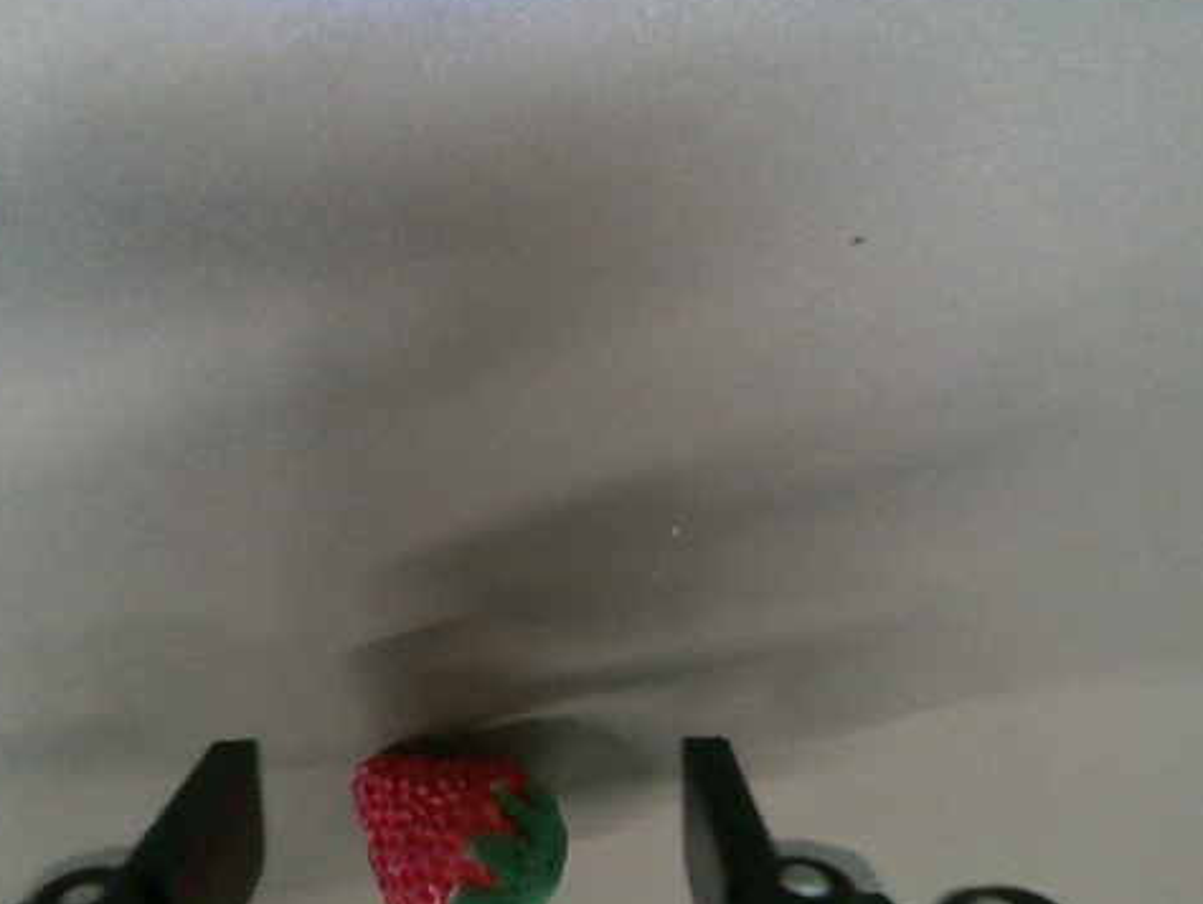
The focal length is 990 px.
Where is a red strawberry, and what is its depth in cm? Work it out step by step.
Position in the image: (465, 834)
Endpoints: (369, 854), (562, 866)
Apparent size = √((562 - 369)² + (866 - 854)²) = 193 px
True size ≈ 3.2 cm
Distance from the camera = focal length · true size / apparent size = 990 · 3.2 / 193 = 16.4 cm
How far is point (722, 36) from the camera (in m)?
0.125
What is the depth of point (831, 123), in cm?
13.0
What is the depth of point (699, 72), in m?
0.127
